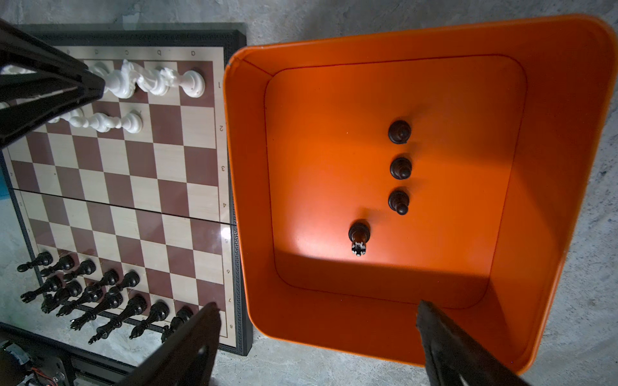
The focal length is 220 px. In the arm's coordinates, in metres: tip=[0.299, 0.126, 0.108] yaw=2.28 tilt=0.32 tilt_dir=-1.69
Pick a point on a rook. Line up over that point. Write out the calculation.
Rook: pixel (359, 234)
Where the gripper would land: (340, 225)
Offset right in the picture: about 0.016 m
Offset up in the picture: about -0.001 m
Picture right, in the arm's axes = (cos(yaw), sin(yaw)) = (cos(2.28), sin(2.28)) = (-0.651, 0.759)
Picture up, in the arm's axes = (-sin(yaw), cos(yaw)) = (-0.759, -0.651)
Move = offset right * picture right + offset up * picture up = 0.016 * (-0.651, 0.759) + (-0.001) * (-0.759, -0.651) = (-0.010, 0.013) m
New position = tip + move = (0.299, 0.126) + (-0.010, 0.013) = (0.289, 0.139) m
Length of the move = sqrt((-0.010)^2 + 0.013^2) = 0.016 m
Lined up before the move (within 0.02 m)? 0.016 < 0.02, so yes
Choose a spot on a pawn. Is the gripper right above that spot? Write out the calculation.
Pawn: pixel (400, 133)
Where the gripper would land: (340, 225)
Offset right in the picture: about 0.041 m
Offset up in the picture: about 0.073 m
Picture right, in the arm's axes = (cos(yaw), sin(yaw)) = (cos(2.28), sin(2.28)) = (-0.651, 0.759)
Picture up, in the arm's axes = (-sin(yaw), cos(yaw)) = (-0.759, -0.651)
Move = offset right * picture right + offset up * picture up = 0.041 * (-0.651, 0.759) + 0.073 * (-0.759, -0.651) = (-0.082, -0.016) m
New position = tip + move = (0.299, 0.126) + (-0.082, -0.016) = (0.217, 0.110) m
Length of the move = sqrt((-0.082)^2 + (-0.016)^2) = 0.084 m
Lined up (within 0.02 m)? 0.084 >= 0.02, so no
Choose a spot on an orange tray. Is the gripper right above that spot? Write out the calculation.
Orange tray: pixel (551, 166)
Where the gripper would land: (340, 225)
Offset right in the picture: about 0.116 m
Offset up in the picture: about 0.056 m
Picture right, in the arm's axes = (cos(yaw), sin(yaw)) = (cos(2.28), sin(2.28)) = (-0.651, 0.759)
Picture up, in the arm's axes = (-sin(yaw), cos(yaw)) = (-0.759, -0.651)
Move = offset right * picture right + offset up * picture up = 0.116 * (-0.651, 0.759) + 0.056 * (-0.759, -0.651) = (-0.118, 0.052) m
New position = tip + move = (0.299, 0.126) + (-0.118, 0.052) = (0.181, 0.178) m
Length of the move = sqrt((-0.118)^2 + 0.052^2) = 0.129 m
Lined up (within 0.02 m)? 0.129 >= 0.02, so no
